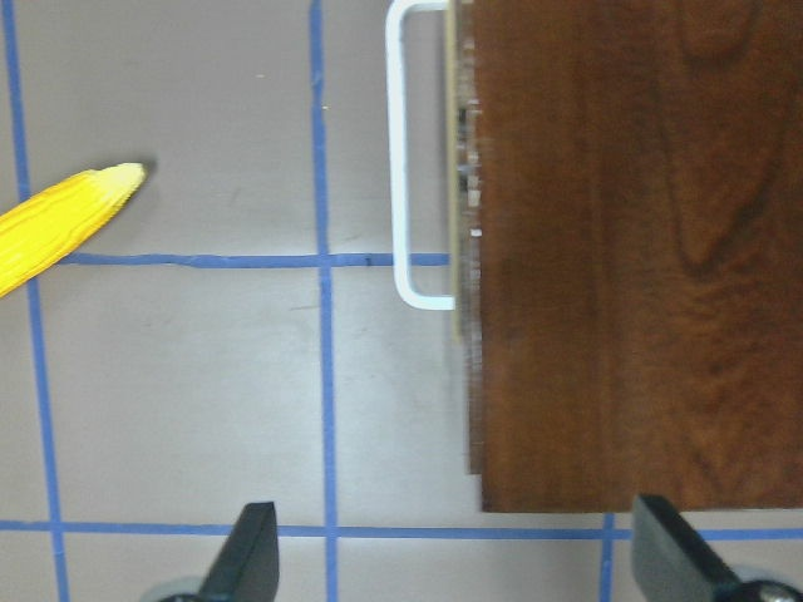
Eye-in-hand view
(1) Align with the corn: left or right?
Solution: I'd say left.
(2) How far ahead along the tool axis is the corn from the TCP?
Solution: That'd be 277 mm.
